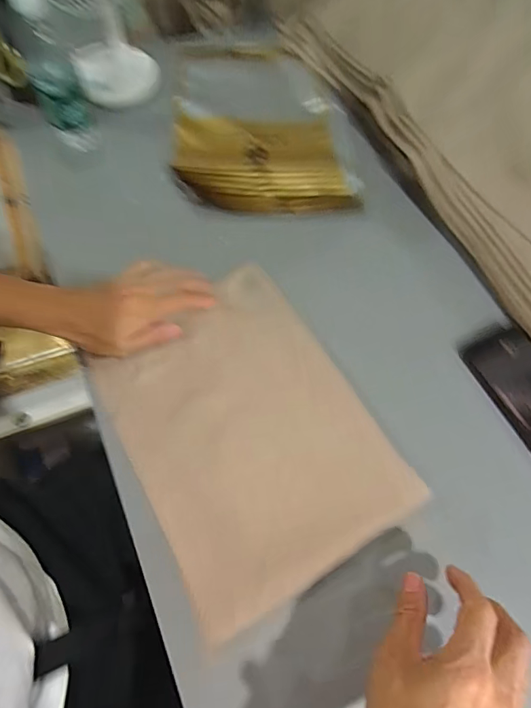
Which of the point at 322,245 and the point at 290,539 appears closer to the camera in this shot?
the point at 290,539

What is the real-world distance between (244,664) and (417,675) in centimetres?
14.3

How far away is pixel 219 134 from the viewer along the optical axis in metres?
0.59

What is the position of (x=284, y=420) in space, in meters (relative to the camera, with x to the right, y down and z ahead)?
(0.019, 0.069, 0.405)

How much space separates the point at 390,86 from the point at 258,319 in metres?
0.43

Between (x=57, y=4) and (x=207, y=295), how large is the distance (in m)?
0.45

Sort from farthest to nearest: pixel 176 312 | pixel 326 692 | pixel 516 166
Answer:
pixel 516 166
pixel 176 312
pixel 326 692

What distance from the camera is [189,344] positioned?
43.1 cm

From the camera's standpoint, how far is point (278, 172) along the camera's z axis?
533mm

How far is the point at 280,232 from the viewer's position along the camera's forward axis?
547 mm

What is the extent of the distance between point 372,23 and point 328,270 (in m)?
0.64

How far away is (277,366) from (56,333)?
22.7 cm

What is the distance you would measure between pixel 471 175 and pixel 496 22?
0.746 ft

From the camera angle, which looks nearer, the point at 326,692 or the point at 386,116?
the point at 326,692

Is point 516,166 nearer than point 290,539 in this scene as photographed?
No

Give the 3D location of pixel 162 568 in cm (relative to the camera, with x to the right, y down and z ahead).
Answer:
(-8.6, 18.0, 33.1)

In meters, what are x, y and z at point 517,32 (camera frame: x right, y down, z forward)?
(0.353, -0.449, 0.552)

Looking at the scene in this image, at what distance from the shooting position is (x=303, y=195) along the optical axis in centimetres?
54.3

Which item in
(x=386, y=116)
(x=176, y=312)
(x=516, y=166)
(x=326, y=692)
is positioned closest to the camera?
(x=326, y=692)

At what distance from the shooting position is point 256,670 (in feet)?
1.03

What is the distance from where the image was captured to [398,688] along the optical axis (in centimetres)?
23.8

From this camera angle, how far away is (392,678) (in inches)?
9.62

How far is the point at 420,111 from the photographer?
0.56 metres
